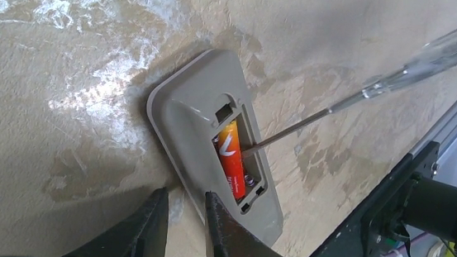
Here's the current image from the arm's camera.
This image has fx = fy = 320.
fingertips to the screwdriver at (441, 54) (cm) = 11.3
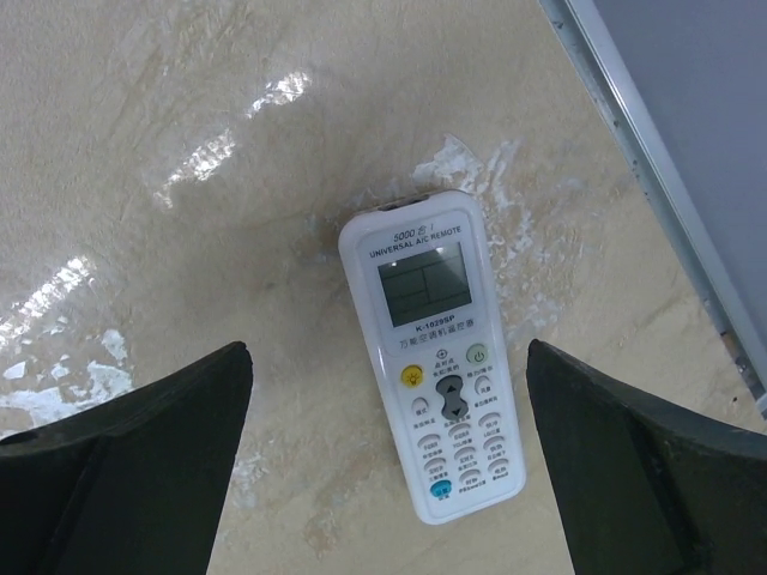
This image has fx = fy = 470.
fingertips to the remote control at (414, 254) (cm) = 3.3
